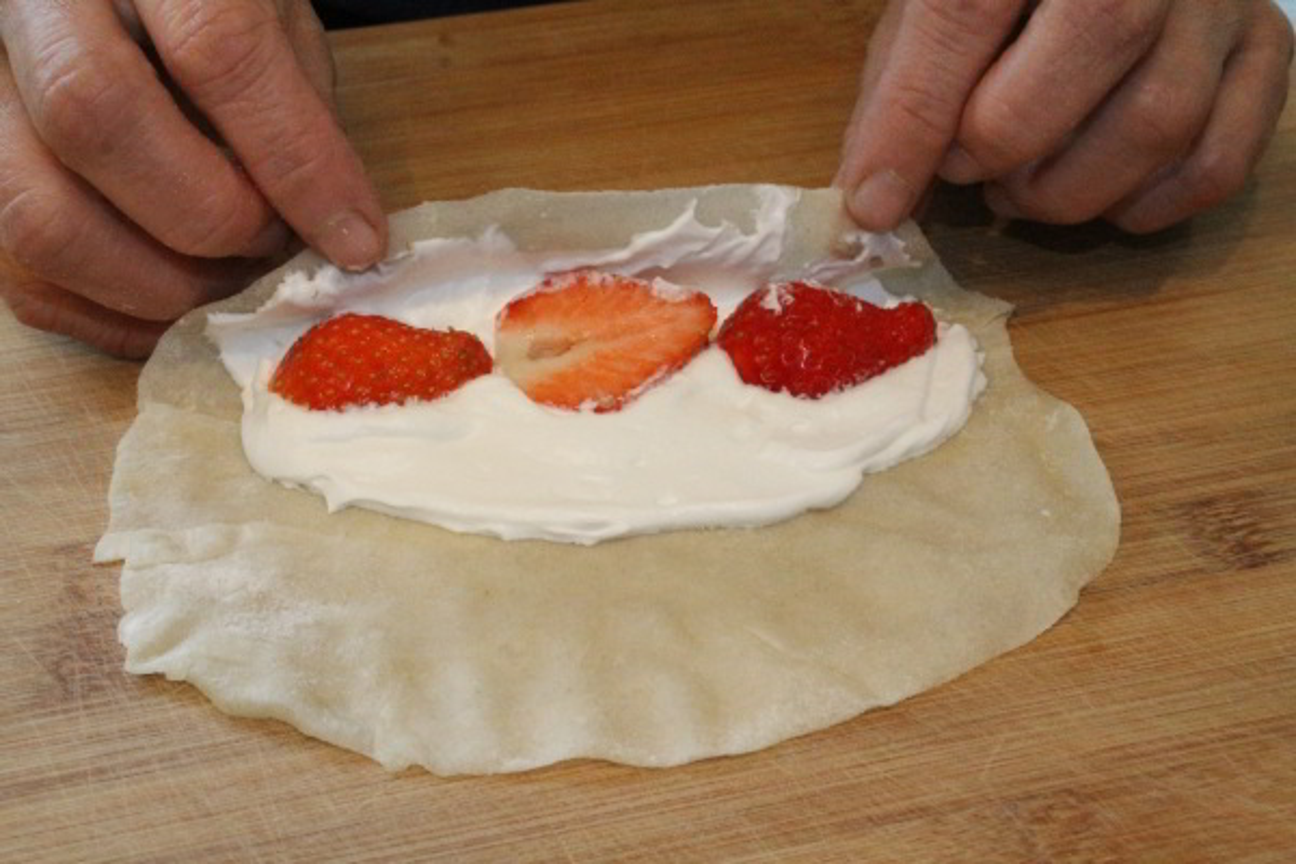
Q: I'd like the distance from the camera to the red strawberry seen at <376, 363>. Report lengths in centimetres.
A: 43.7
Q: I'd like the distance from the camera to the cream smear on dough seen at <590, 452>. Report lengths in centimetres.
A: 43.0
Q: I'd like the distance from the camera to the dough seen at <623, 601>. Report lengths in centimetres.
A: 41.0
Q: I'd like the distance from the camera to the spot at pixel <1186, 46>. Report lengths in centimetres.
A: 45.7
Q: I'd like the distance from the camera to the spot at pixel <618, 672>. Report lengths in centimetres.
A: 39.8
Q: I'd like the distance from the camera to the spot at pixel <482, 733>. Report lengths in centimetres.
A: 38.8
